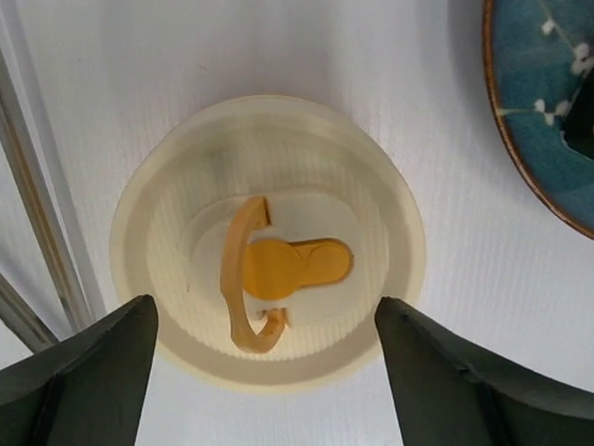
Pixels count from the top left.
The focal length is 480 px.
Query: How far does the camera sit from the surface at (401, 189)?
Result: The camera is 6.9 inches from the surface at (401, 189).
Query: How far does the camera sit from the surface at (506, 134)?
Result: The camera is 7.9 inches from the surface at (506, 134).
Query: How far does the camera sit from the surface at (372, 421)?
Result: The camera is 10.9 inches from the surface at (372, 421).
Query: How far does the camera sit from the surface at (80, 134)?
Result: The camera is 8.8 inches from the surface at (80, 134).
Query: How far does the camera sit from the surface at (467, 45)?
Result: The camera is 8.7 inches from the surface at (467, 45).
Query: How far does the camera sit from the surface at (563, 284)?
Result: The camera is 10.1 inches from the surface at (563, 284).
